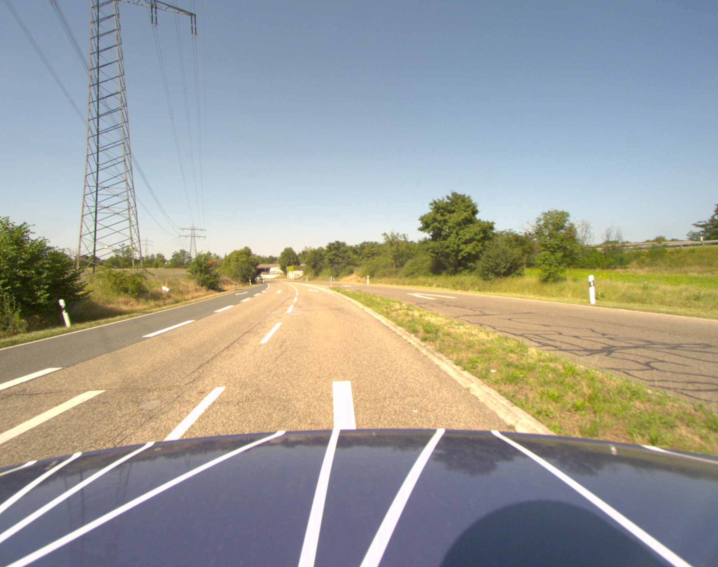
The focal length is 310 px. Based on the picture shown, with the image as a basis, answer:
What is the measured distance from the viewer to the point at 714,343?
7155 millimetres

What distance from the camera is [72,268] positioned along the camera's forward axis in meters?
12.6

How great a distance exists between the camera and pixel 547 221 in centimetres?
1985

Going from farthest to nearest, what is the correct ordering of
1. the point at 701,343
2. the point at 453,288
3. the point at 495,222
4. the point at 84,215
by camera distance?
the point at 84,215 → the point at 495,222 → the point at 453,288 → the point at 701,343

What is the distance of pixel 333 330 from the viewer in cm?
922

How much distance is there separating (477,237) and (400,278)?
1443 centimetres

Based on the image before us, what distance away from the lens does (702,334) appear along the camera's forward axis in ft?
26.0

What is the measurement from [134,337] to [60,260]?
22.2 ft

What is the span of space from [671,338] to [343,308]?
10.7 meters

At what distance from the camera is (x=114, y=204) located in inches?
1523

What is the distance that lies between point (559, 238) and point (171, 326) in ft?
69.5

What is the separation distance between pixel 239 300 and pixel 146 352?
15.2m

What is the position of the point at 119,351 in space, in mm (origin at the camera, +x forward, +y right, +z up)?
(7059, -5759, -1637)

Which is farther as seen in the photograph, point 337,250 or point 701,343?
point 337,250

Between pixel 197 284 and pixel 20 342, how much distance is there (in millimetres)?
25685

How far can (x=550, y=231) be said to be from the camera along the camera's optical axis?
62.3 feet

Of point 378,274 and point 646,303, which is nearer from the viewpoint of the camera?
point 646,303

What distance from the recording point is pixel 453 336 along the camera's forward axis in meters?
7.32

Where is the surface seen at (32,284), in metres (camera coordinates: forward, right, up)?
(10.81, -12.37, -0.04)

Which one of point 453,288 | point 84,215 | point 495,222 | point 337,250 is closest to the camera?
point 453,288

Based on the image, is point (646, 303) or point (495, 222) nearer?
point (646, 303)

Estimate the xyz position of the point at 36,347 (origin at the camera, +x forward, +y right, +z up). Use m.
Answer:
(7.90, -8.84, -1.77)

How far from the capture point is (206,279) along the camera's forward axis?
34165mm
